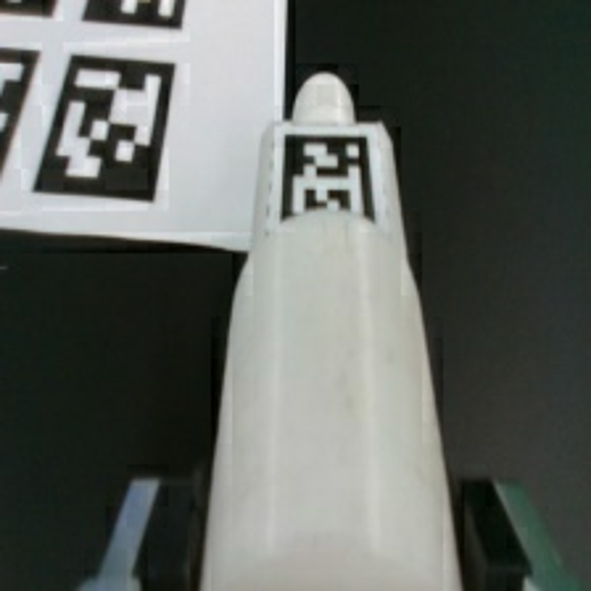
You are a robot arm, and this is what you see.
point-to-point distance the point at (x=51, y=215)–the point at (x=75, y=534) (mm) = 71
the point at (x=51, y=215) distance from lens (mm) = 156
distance between the point at (x=455, y=307) and the point at (x=75, y=317) (mm) = 134
larger camera distance the point at (x=75, y=317) or the point at (x=220, y=143) = point at (x=220, y=143)
the point at (x=412, y=230) camera range (mm) = 164
the point at (x=455, y=307)/the point at (x=75, y=534) closer to camera = point at (x=75, y=534)
the point at (x=120, y=328) distance to camera (mm) = 143
est. distance the point at (x=220, y=143) to the point at (x=412, y=230) (mm) = 81
